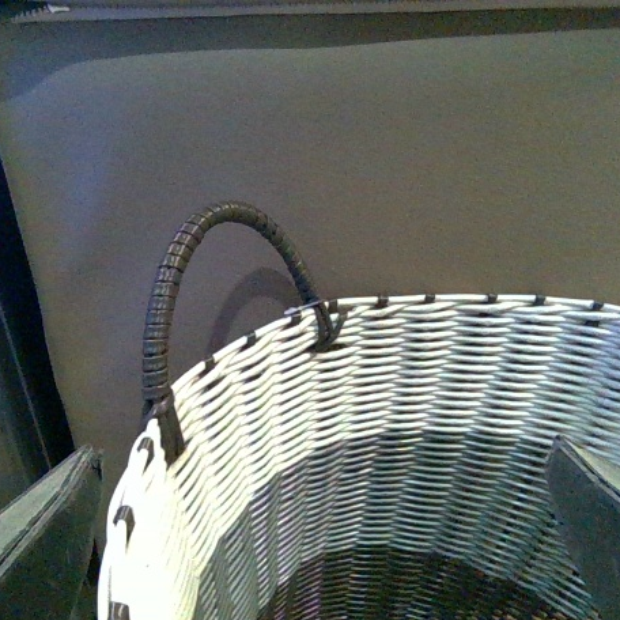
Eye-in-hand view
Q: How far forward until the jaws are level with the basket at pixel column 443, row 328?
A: roughly 9.8 in
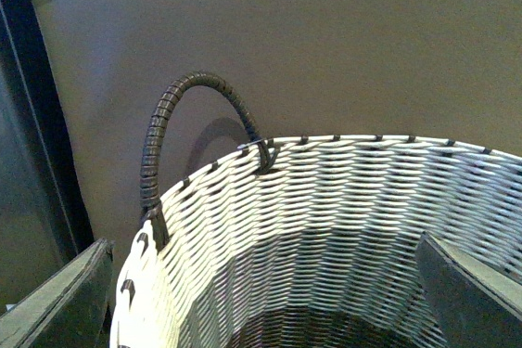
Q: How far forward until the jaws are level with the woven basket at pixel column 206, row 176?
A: roughly 7.1 in
